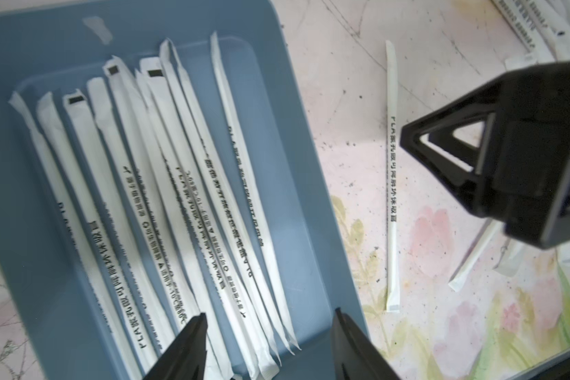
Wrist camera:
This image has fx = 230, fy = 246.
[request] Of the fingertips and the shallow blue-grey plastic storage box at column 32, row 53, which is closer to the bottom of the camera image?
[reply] The fingertips are closer to the bottom edge than the shallow blue-grey plastic storage box at column 32, row 53.
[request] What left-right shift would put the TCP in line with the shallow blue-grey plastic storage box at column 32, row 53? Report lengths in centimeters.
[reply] The lateral move that lines the hand up with the shallow blue-grey plastic storage box at column 32, row 53 is 13.9 cm to the left.
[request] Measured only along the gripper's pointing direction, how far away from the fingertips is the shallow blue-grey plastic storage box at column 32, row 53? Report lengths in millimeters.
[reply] Looking down the gripper's axis, the fingertips are behind the shallow blue-grey plastic storage box at column 32, row 53 by 93 mm.
